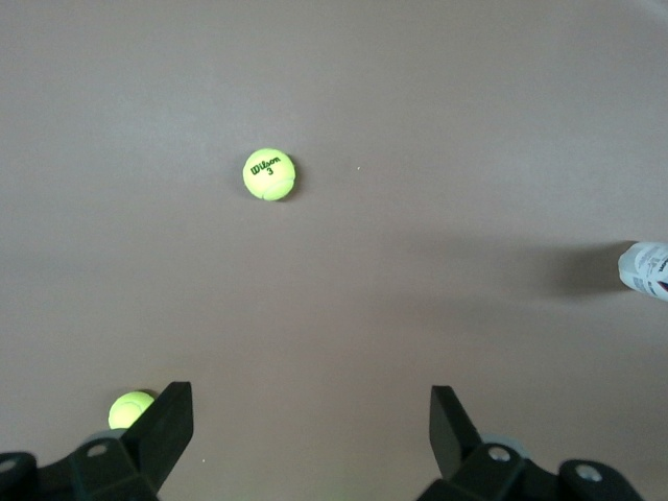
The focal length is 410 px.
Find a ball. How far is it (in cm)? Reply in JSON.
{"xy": [269, 167], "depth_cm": 52.5}
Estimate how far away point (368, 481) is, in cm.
66.5
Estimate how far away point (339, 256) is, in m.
0.602
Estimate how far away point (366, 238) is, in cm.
59.6
